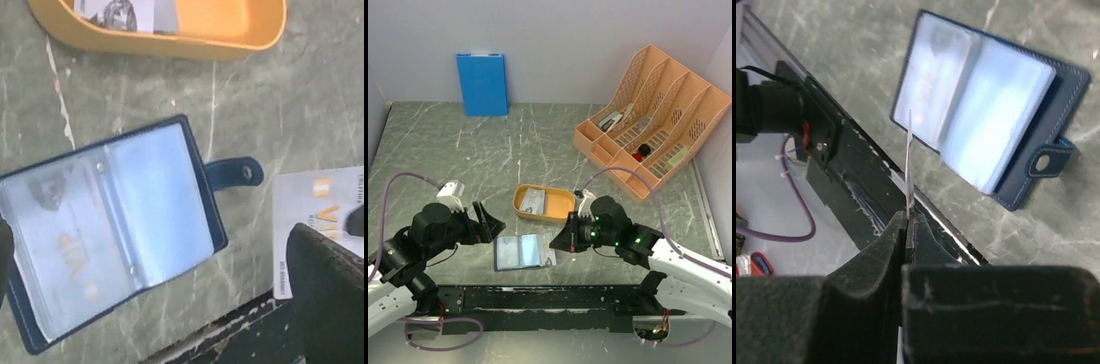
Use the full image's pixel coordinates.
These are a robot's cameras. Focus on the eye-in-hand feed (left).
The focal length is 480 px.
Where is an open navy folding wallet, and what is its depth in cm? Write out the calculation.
Position in the image: (104, 222)
Opposite edges: (100, 141), (154, 286)
Size in the image = sqrt((154 - 100)**2 + (286 - 141)**2) = 155 px
True size ~ 9.9 cm
Distance = focal length * true size / size in the image = 480 * 9.9 / 155 = 30.7 cm
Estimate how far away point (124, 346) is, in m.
0.310
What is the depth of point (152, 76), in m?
0.337
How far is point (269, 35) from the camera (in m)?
0.358
